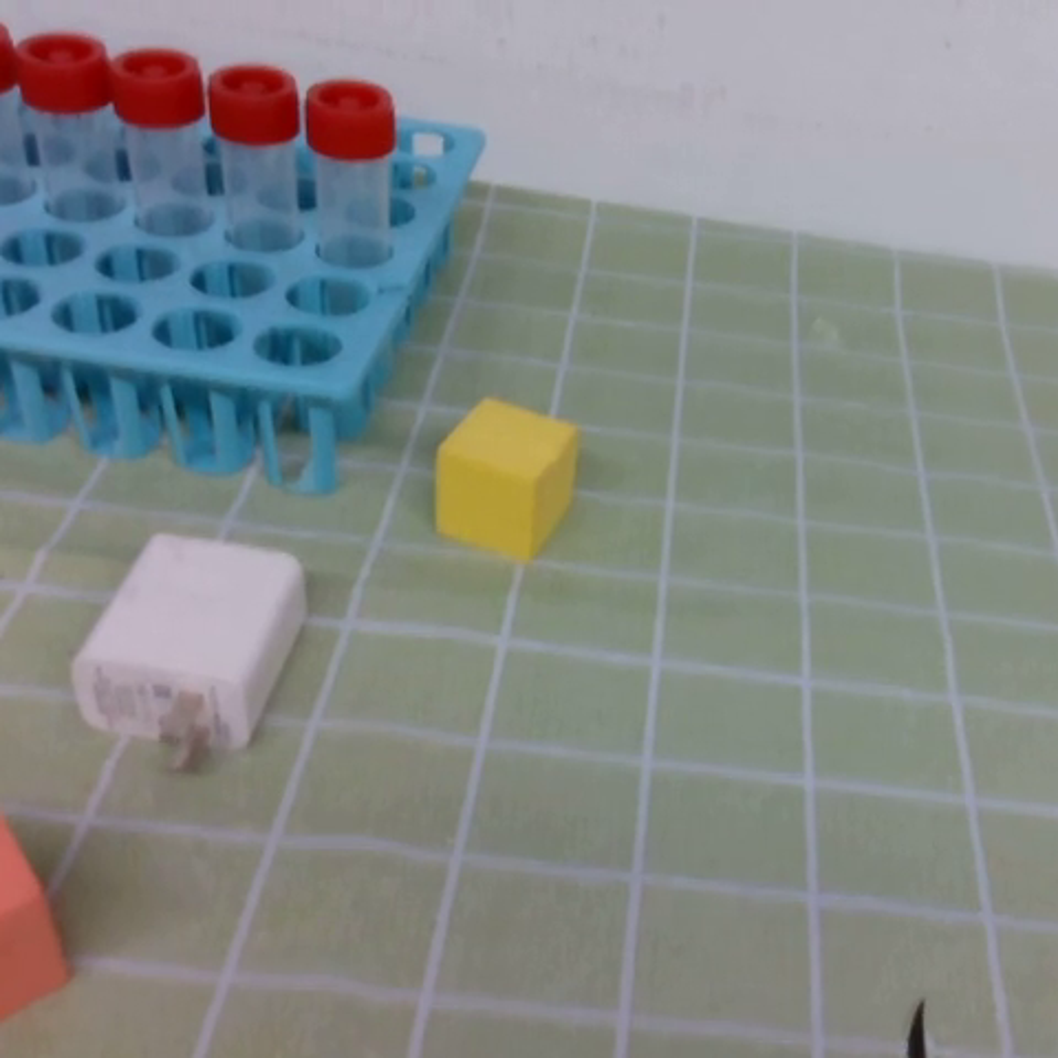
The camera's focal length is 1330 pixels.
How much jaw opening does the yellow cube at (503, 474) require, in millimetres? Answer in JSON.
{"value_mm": 49}
